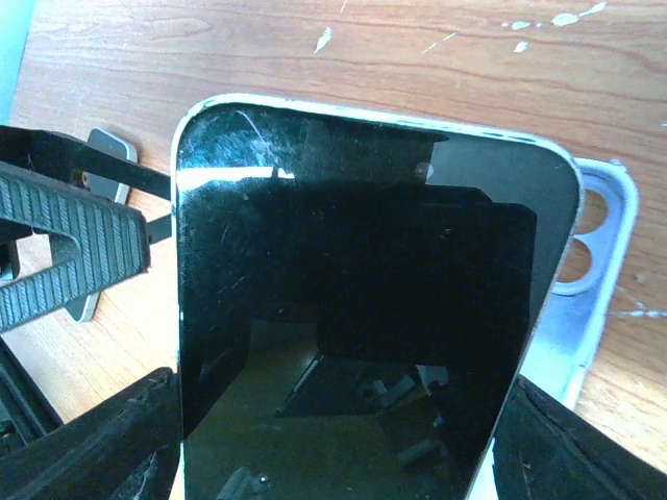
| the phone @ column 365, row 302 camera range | 8.1 centimetres |
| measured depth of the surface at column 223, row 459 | 9.3 centimetres |
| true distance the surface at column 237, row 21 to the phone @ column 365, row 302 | 23.8 centimetres |
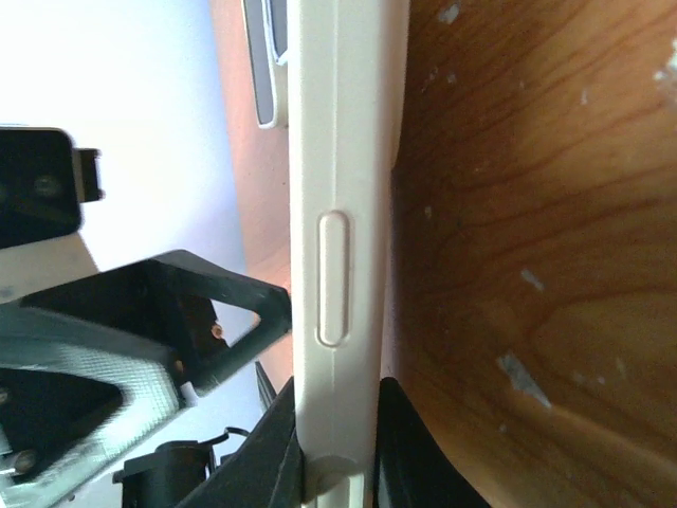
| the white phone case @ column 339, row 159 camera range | 5.4 centimetres |
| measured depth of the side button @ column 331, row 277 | 5.8 centimetres |
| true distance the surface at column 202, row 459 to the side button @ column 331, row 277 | 42.5 centimetres |
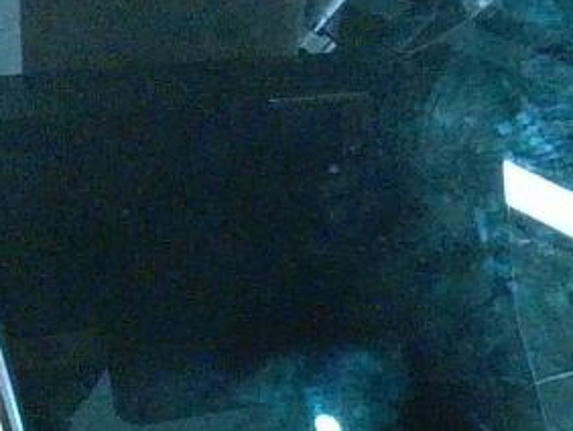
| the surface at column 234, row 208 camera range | 7.3 centimetres |
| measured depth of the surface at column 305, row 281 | 7.8 centimetres |
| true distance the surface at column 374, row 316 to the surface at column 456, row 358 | 1.2 centimetres |
